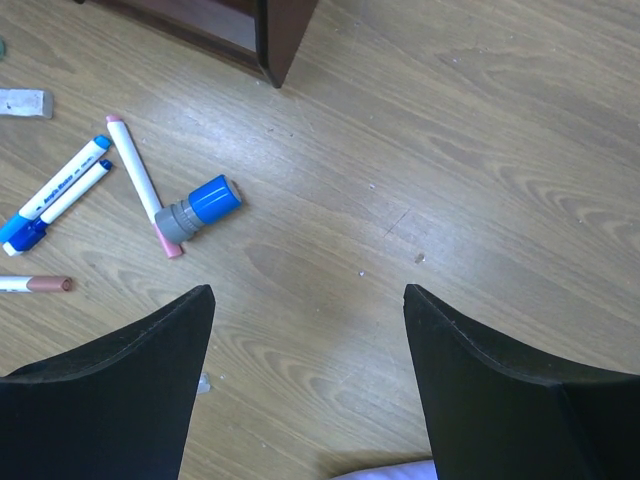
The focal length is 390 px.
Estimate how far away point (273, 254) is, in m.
0.31
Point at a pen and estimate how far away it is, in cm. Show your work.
Pixel: (23, 240)
Endpoints: (8, 253), (111, 164)
Apparent size = √((111 - 8)² + (253 - 164)²) = 136 px
True size ≈ 11.1 cm
Distance = focal length × true size / apparent size = 390 × 11.1 / 136 = 31.8 cm
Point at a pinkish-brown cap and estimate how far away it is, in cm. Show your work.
Pixel: (38, 284)
Endpoints: (27, 284), (71, 284)
Apparent size = 71 - 27 = 44 px
True size ≈ 3.3 cm
Distance = focal length × true size / apparent size = 390 × 3.3 / 44 = 29.2 cm
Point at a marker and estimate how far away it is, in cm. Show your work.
Pixel: (130, 155)
Endpoints: (111, 115), (174, 256)
Apparent size = √((174 - 111)² + (256 - 115)²) = 154 px
True size ≈ 12.2 cm
Distance = focal length × true size / apparent size = 390 × 12.2 / 154 = 30.9 cm
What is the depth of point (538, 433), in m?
0.06
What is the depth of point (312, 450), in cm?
31.5
